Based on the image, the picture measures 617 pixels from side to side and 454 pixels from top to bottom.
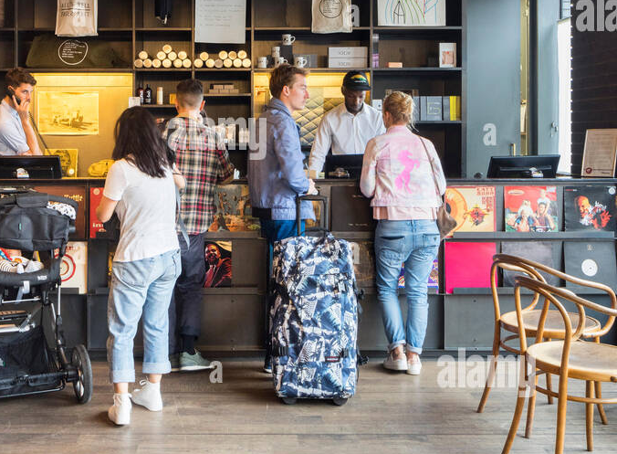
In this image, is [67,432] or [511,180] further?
[511,180]

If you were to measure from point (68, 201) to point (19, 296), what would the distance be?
55 centimetres

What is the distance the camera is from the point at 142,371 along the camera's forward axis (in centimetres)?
446

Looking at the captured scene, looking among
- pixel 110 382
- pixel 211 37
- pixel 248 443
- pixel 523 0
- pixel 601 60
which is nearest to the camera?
pixel 248 443

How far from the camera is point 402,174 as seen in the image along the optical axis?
4.65m

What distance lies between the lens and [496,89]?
9.23 metres

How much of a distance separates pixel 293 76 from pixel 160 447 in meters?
2.20

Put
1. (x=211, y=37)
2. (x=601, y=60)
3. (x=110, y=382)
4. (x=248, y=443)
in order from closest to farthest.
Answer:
(x=248, y=443)
(x=110, y=382)
(x=601, y=60)
(x=211, y=37)

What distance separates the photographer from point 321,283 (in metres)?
4.16

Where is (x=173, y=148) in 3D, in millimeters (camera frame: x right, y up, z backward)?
(-783, 456, -4482)

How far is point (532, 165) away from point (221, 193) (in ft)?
6.68

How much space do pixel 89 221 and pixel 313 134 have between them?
130 inches

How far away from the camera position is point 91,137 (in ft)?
25.4

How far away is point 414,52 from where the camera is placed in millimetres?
7974

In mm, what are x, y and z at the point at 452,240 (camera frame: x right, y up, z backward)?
(897, -80, -5112)

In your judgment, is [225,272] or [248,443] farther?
[225,272]

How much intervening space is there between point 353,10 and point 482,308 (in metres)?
3.35

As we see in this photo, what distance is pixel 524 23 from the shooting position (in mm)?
9197

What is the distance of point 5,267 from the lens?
376cm

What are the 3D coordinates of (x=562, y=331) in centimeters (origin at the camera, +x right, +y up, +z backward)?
(124, -51, -407)

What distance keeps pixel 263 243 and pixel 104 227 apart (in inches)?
39.2

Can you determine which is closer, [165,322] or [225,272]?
[165,322]

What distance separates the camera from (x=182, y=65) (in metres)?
7.43
